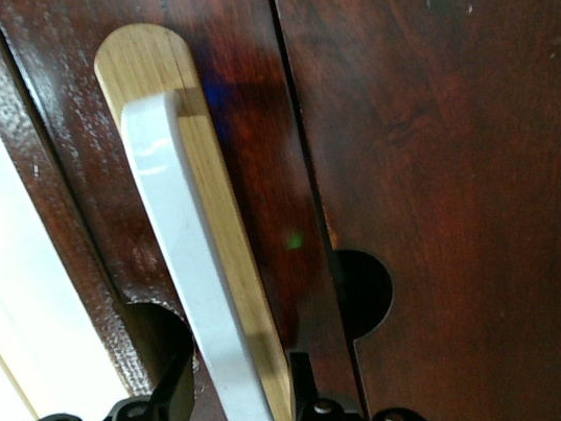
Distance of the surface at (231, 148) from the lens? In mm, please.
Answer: roughly 138 mm
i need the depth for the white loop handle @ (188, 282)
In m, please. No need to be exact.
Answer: roughly 0.11 m
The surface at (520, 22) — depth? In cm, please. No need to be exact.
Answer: roughly 13 cm
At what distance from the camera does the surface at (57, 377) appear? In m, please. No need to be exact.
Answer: roughly 0.16 m
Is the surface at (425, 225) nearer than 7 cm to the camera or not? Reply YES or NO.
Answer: NO
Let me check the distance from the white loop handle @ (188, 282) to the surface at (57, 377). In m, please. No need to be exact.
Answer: roughly 0.09 m
